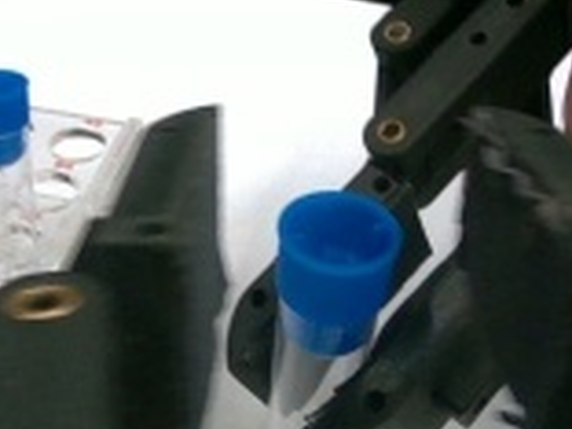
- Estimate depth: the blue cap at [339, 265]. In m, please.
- 0.105 m
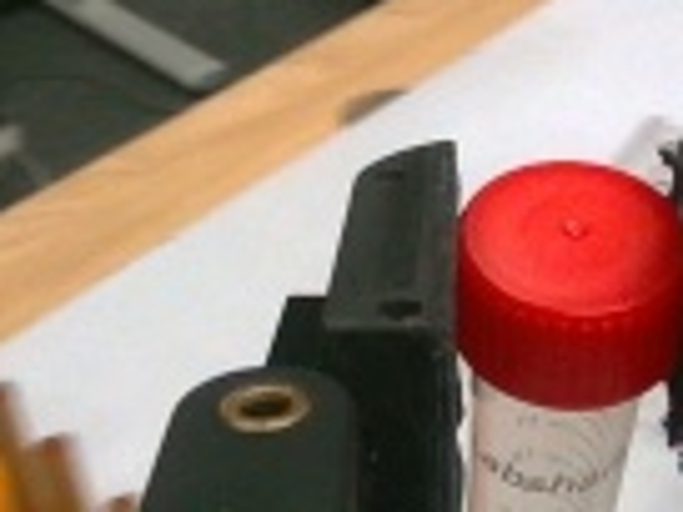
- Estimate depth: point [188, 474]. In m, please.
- 0.066 m
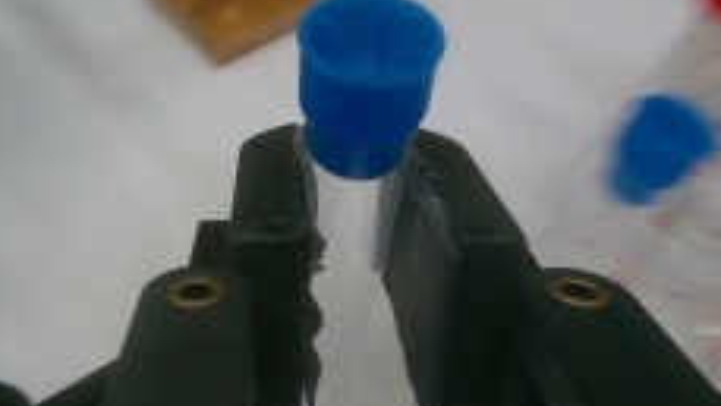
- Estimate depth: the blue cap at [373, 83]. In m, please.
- 0.060 m
